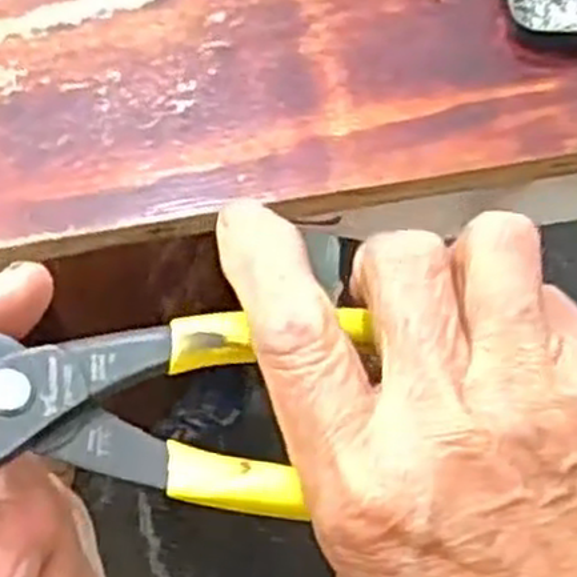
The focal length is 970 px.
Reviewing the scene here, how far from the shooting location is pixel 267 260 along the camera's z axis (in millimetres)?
229

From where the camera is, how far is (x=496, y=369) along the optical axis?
217 millimetres

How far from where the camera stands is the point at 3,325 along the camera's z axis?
232mm

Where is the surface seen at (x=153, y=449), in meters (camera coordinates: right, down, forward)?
(-0.032, 0.038, 0.228)

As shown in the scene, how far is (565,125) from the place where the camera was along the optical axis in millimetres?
403

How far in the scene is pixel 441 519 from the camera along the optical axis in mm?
202

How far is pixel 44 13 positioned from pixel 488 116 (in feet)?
0.623

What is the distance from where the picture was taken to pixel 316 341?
0.216 metres

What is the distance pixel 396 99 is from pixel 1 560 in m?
0.255

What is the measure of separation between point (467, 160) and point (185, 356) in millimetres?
199

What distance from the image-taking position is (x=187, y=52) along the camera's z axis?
416 mm

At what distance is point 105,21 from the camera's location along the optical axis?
424mm

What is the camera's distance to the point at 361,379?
8.65 inches

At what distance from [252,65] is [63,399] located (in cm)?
22.8

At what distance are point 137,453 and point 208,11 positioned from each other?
254mm

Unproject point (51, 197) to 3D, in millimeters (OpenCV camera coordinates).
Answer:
(-92, -34, 384)

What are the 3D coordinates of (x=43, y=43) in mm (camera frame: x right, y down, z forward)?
(-101, -100, 419)

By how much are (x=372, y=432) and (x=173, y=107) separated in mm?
230

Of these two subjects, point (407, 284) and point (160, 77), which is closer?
point (407, 284)
